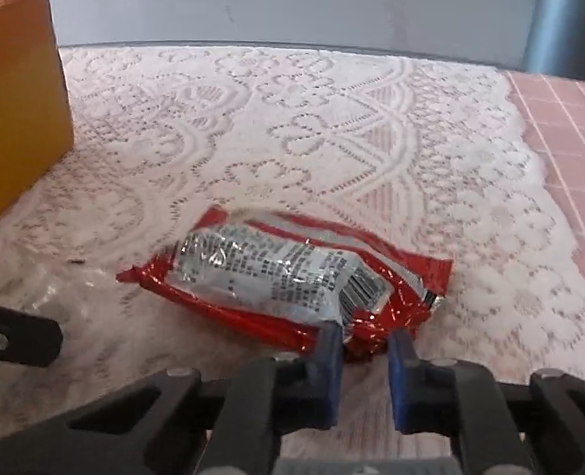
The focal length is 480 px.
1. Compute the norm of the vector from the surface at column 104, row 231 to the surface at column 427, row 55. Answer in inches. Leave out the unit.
59.3
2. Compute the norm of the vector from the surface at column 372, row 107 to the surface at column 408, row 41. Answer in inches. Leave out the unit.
51.5
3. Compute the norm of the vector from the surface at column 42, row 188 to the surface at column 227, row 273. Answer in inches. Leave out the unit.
7.5
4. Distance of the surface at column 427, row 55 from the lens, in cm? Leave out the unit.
151.7
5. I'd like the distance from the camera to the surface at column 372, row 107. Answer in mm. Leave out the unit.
354
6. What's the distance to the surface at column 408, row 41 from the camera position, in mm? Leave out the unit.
1496
